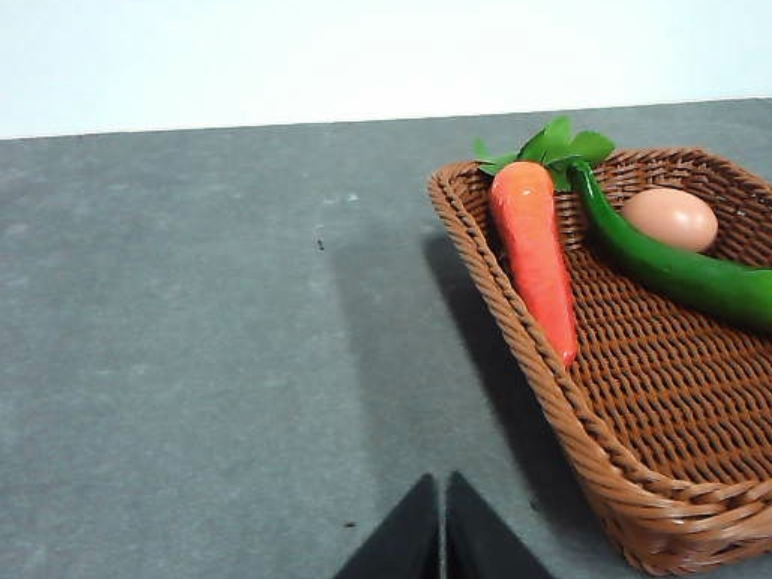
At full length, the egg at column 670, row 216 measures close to 2.1 inches.
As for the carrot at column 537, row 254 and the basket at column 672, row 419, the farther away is the carrot.
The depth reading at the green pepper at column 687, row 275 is 14.7 inches.
